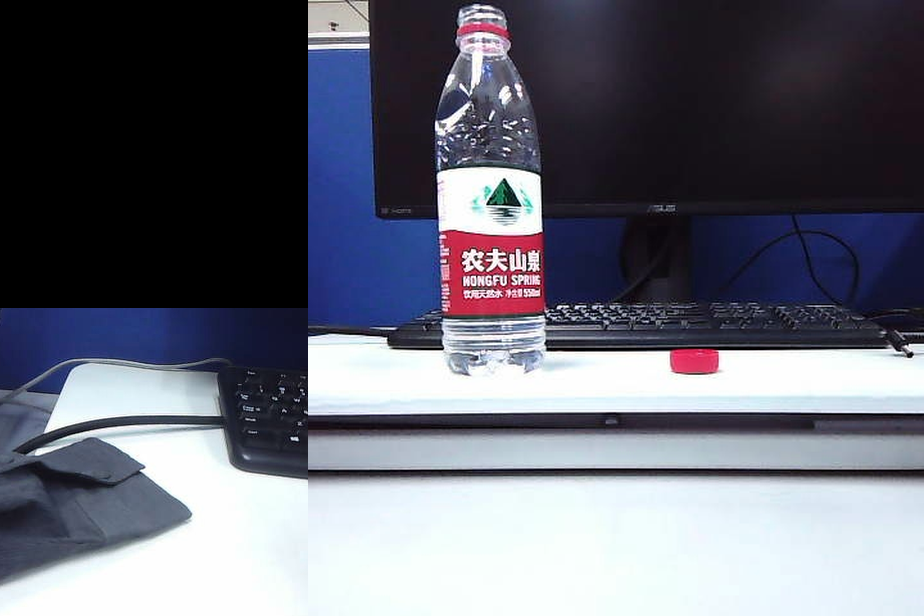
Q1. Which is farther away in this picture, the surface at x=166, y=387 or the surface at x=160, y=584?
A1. the surface at x=166, y=387

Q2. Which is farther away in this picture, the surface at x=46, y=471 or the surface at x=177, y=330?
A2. the surface at x=177, y=330

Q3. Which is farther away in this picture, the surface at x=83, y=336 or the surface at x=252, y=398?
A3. the surface at x=83, y=336

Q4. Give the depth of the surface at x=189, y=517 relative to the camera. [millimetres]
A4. around 282 mm

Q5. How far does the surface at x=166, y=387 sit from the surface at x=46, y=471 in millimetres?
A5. around 248 mm

